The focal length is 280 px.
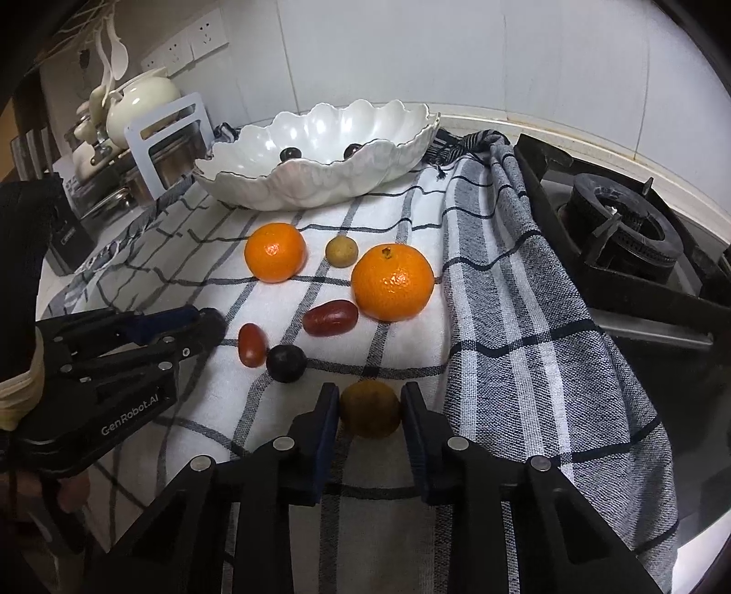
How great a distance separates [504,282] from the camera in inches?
6.12

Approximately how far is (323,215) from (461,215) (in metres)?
0.12

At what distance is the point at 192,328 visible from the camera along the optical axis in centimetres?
14.4

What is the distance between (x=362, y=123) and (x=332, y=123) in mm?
47

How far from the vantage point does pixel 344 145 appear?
13.77 inches

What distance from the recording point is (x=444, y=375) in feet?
0.44

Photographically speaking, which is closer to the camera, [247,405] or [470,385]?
[470,385]

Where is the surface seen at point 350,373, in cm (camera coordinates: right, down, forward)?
(-1.0, 3.2, 14.7)

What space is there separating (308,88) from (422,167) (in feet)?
0.86

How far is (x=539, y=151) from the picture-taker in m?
0.20

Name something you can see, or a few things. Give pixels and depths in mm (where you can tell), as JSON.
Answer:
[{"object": "black gas stove", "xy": [617, 233]}, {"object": "brown longan", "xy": [370, 410], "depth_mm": 109}, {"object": "cream teapot", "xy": [142, 98]}]

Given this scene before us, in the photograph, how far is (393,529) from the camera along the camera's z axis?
9.4 centimetres

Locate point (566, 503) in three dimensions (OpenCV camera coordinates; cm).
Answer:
(5.0, 4.8, 4.5)

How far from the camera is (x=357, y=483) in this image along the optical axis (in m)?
0.11

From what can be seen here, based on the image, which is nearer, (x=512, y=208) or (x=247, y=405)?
(x=247, y=405)

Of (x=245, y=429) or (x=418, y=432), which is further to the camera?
(x=245, y=429)

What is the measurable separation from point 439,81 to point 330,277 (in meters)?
0.36

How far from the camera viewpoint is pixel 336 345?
159 millimetres
